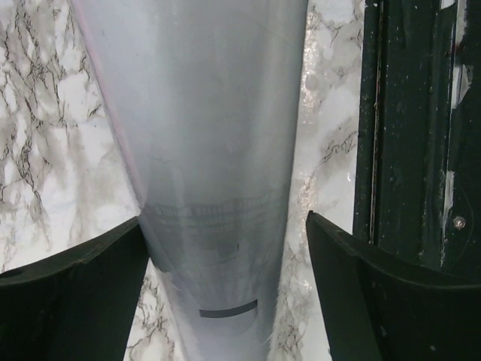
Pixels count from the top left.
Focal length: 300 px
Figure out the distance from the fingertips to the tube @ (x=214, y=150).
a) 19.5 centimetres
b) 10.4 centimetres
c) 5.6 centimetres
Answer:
c)
